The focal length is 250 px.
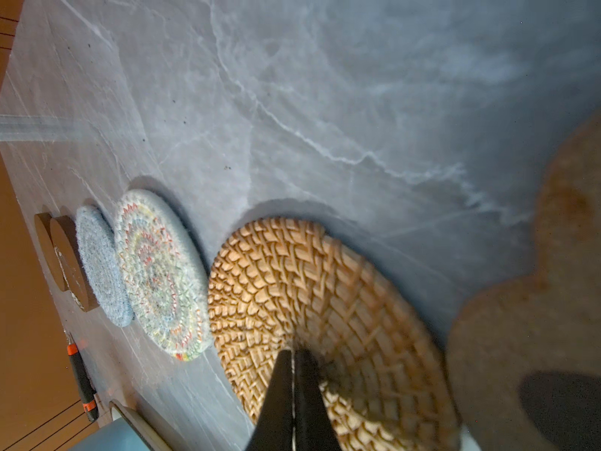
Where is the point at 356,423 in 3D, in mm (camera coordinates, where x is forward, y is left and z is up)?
(83, -18, -60)

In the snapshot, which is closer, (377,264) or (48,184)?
(377,264)

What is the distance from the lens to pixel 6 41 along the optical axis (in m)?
0.289

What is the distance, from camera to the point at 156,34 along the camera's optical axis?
0.108m

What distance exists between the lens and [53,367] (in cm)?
59.7

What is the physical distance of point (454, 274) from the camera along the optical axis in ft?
0.207

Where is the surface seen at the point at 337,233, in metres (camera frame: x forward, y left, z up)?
(0.080, -0.011, -0.002)

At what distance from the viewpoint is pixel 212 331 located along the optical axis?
0.130m

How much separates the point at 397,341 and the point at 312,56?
3.06 inches

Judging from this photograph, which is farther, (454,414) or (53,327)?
(53,327)

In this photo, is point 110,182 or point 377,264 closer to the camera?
point 377,264

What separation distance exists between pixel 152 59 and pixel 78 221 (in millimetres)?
194

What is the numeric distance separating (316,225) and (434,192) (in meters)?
0.034

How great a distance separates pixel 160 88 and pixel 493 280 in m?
0.143

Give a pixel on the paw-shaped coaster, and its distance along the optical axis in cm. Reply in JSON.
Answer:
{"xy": [589, 292], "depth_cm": 4.5}

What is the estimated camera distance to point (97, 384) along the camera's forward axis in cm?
46.4

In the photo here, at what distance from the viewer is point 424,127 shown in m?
0.058

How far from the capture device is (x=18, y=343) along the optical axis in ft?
1.796
